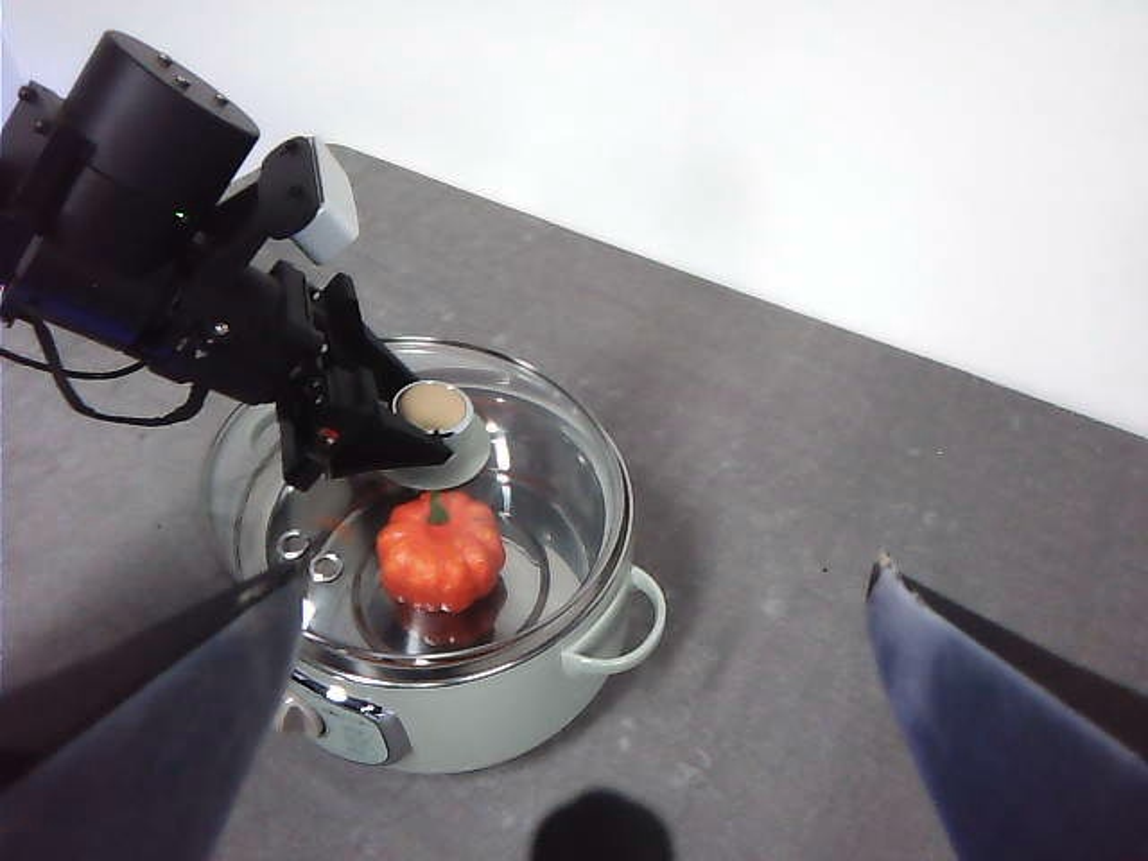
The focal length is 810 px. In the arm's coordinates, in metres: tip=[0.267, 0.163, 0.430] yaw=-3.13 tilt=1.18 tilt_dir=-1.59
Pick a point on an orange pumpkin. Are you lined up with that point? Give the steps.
Orange pumpkin: pixel (440, 547)
Spot straight below the gripper: below the image
Error right in the image ~ -0.069 m
Error up in the image ~ 0.233 m
Image right, in the arm's axes = (cos(yaw), sin(yaw)) = (cos(-3.13), sin(-3.13)) = (-1.000, -0.012)
Image up, in the arm's axes = (-sin(yaw), cos(yaw)) = (0.012, -1.000)
Move = error right * image right + error up * image up = -0.069 * (-1.000, -0.012) + 0.233 * (0.012, -1.000) = (0.072, -0.232) m
New position = tip + move = (0.267, 0.163) + (0.072, -0.232) = (0.339, -0.069) m
Distance to move = sqrt(0.072**2 + (-0.232)**2) = 0.243 m
Lined up (within 0.02 m)? 0.243 >= 0.02, so no
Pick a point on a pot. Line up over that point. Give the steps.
Pot: pixel (540, 702)
Spot straight below the gripper: below the image
Error right in the image ~ -0.001 m
Error up in the image ~ 0.145 m
Image right, in the arm's axes = (cos(yaw), sin(yaw)) = (cos(-3.13), sin(-3.13)) = (-1.000, -0.012)
Image up, in the arm's axes = (-sin(yaw), cos(yaw)) = (0.012, -1.000)
Move = error right * image right + error up * image up = -0.001 * (-1.000, -0.012) + 0.145 * (0.012, -1.000) = (0.003, -0.145) m
New position = tip + move = (0.267, 0.163) + (0.003, -0.145) = (0.270, 0.018) m
Distance to move = sqrt(0.003**2 + (-0.145)**2) = 0.145 m
Lined up before the move (within 0.02 m)? 0.145 >= 0.02, so no
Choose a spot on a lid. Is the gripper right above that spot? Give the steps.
Lid: pixel (547, 458)
Spot straight below the gripper: below the image
Error right in the image ~ -0.005 m
Error up in the image ~ 0.312 m
Image right, in the arm's axes = (cos(yaw), sin(yaw)) = (cos(-3.13), sin(-3.13)) = (-1.000, -0.012)
Image up, in the arm's axes = (-sin(yaw), cos(yaw)) = (0.012, -1.000)
Move = error right * image right + error up * image up = -0.005 * (-1.000, -0.012) + 0.312 * (0.012, -1.000) = (0.009, -0.312) m
New position = tip + move = (0.267, 0.163) + (0.009, -0.312) = (0.276, -0.149) m
Distance to move = sqrt(0.009**2 + (-0.312)**2) = 0.312 m
Lined up (within 0.02 m)? 0.312 >= 0.02, so no
